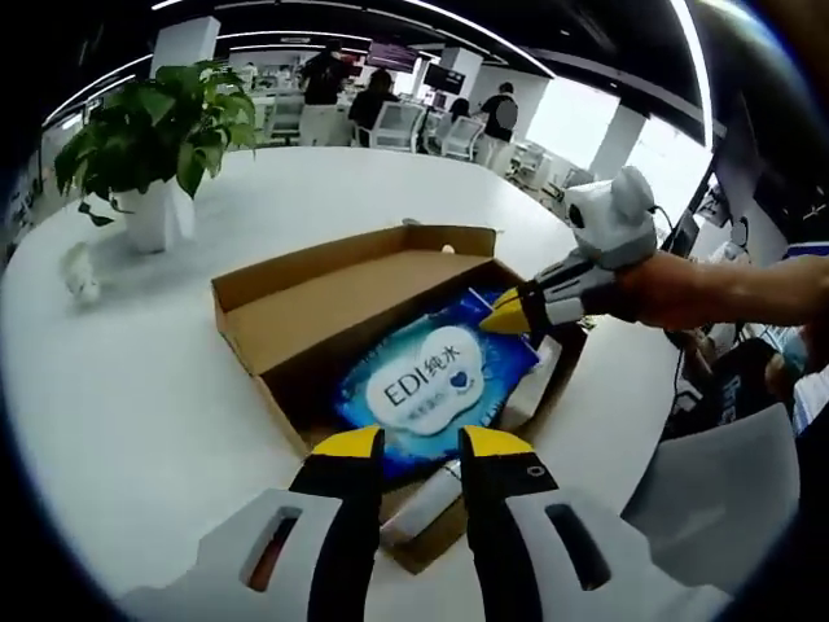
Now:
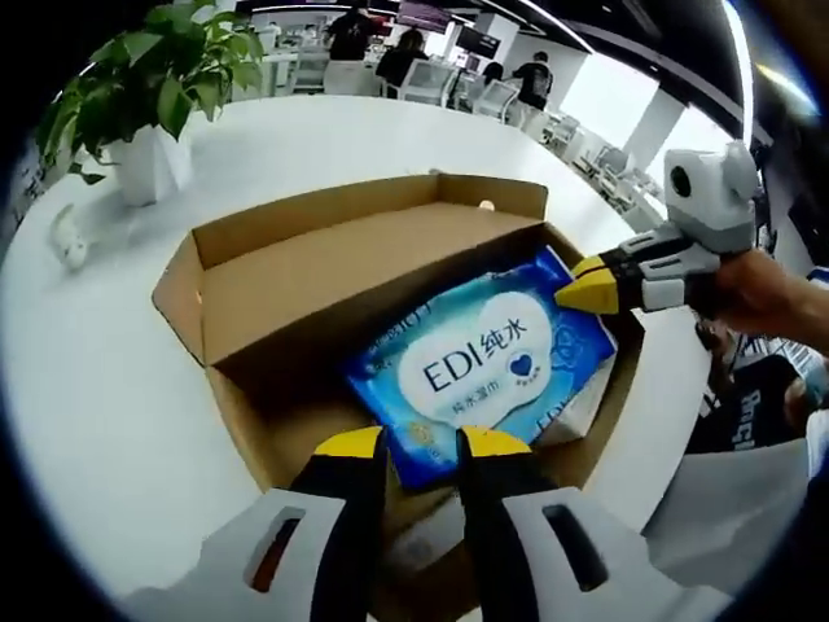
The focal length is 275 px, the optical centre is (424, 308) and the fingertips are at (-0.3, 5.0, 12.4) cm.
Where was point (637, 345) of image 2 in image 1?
[579, 346]
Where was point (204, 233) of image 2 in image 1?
[221, 283]
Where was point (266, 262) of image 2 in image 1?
[271, 307]
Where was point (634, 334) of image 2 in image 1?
[576, 338]
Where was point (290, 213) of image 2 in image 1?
[291, 266]
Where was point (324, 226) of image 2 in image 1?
[316, 275]
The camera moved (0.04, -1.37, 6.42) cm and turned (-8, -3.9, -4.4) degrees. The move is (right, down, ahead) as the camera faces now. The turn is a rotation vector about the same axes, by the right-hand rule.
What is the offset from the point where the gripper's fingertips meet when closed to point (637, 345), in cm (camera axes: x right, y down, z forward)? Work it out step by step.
Match in image 1: (579, 346)
Lens distortion: too large to triangulate
Estimated depth ~ 18.0 cm
Right of the camera ~ 18.2 cm
Down from the camera ~ 3.1 cm
From the fingertips = (right, down, depth) - fingertips = (18.2, 3.1, 18.0) - (-0.3, 5.0, 12.4) = (18.5, -1.9, 5.6) cm
Between the fingers? no
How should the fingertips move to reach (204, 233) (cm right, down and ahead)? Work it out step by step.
Match in image 1: (221, 283)
Lens distortion: too large to triangulate
Estimated depth ~ 17.1 cm
Right of the camera ~ -18.8 cm
Down from the camera ~ -6.4 cm
From the fingertips = (right, down, depth) - fingertips = (-18.8, -6.4, 17.1) - (-0.3, 5.0, 12.4) = (-18.5, -11.4, 4.7) cm
Between the fingers? no
